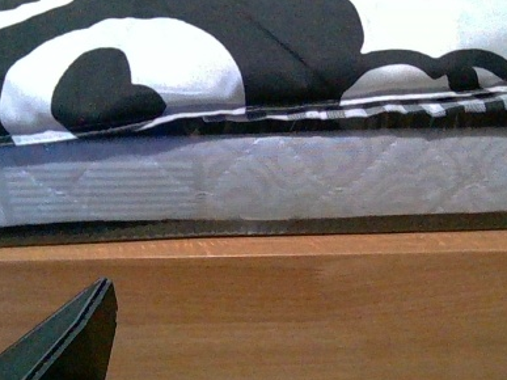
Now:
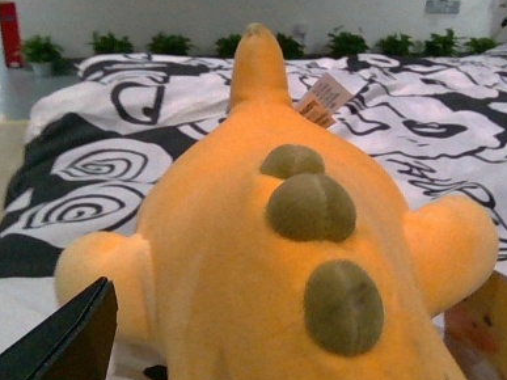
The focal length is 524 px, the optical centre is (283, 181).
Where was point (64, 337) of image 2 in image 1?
on the gripper
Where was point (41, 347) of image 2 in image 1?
on the gripper
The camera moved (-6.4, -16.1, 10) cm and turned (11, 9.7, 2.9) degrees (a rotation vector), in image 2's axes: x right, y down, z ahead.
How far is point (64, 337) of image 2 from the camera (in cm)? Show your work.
In image 1: it moves with the camera, so can't triangulate
Depth ~ 8.2 cm
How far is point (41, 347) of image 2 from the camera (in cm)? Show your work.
In image 1: it moves with the camera, so can't triangulate
Depth ~ 7.9 cm
